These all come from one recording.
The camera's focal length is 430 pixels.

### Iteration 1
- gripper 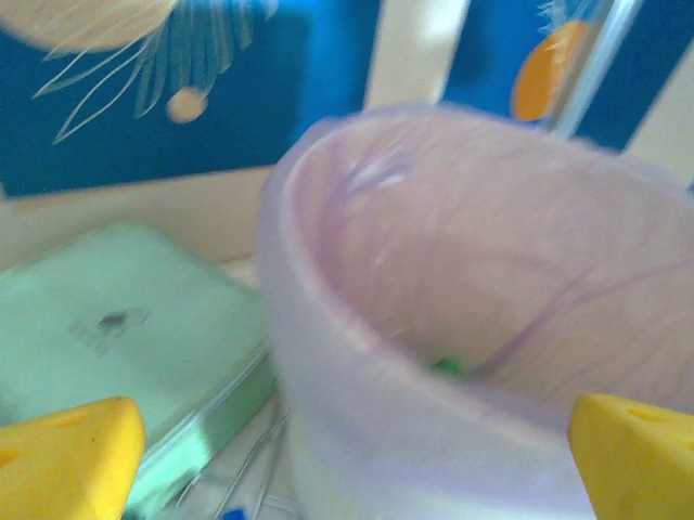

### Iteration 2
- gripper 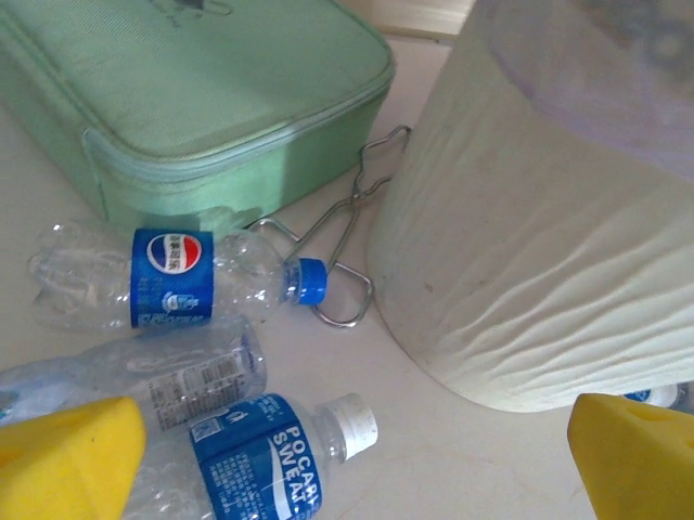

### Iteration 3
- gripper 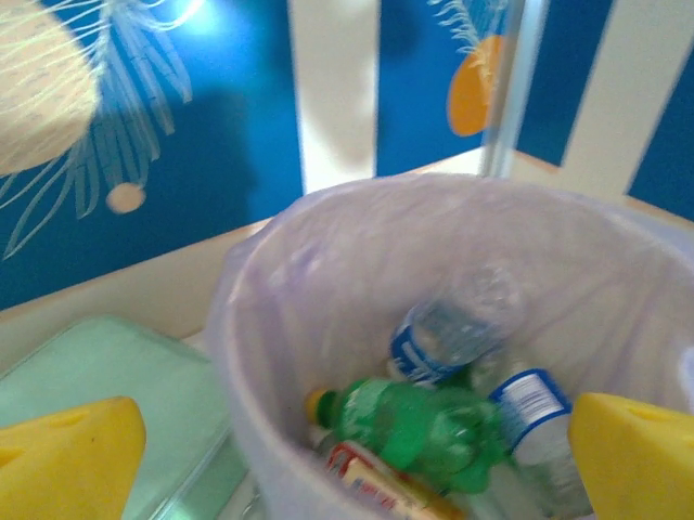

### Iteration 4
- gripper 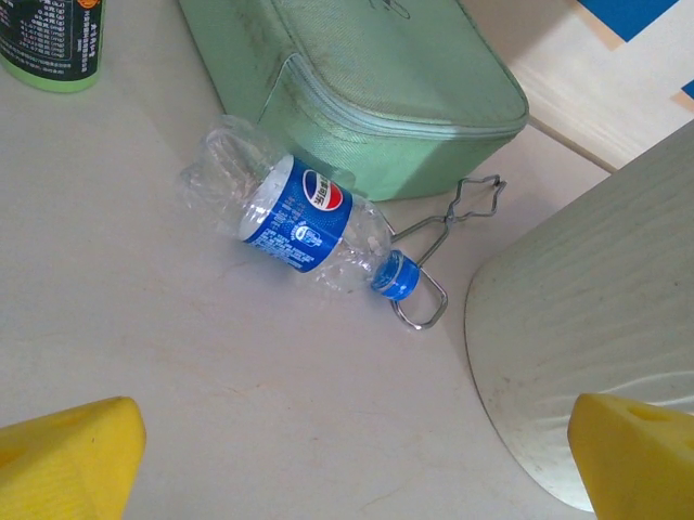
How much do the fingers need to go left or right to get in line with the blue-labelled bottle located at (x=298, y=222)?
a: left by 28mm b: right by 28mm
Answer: a: left by 28mm
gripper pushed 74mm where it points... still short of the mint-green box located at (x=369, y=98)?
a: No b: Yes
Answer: b: Yes
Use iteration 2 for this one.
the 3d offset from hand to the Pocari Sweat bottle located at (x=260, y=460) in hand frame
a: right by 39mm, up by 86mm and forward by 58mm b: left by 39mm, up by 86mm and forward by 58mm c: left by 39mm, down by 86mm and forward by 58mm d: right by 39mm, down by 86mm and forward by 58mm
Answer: c: left by 39mm, down by 86mm and forward by 58mm
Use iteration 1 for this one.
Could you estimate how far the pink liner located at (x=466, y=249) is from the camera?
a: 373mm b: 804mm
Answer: a: 373mm
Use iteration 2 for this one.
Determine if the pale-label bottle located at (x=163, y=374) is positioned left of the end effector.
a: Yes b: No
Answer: a: Yes
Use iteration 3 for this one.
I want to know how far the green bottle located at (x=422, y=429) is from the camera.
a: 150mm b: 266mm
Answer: b: 266mm
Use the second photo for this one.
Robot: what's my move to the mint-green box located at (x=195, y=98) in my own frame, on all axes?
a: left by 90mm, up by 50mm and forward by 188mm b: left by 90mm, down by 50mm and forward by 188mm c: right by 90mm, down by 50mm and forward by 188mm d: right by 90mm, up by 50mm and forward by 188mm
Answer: a: left by 90mm, up by 50mm and forward by 188mm
